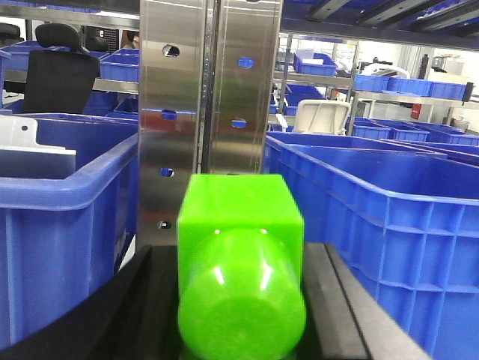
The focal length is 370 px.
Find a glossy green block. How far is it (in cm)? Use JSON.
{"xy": [242, 311], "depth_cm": 7.7}
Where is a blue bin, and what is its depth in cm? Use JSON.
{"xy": [398, 213], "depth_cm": 30.0}
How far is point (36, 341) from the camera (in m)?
0.069
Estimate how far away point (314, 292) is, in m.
0.089
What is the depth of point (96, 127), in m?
0.662
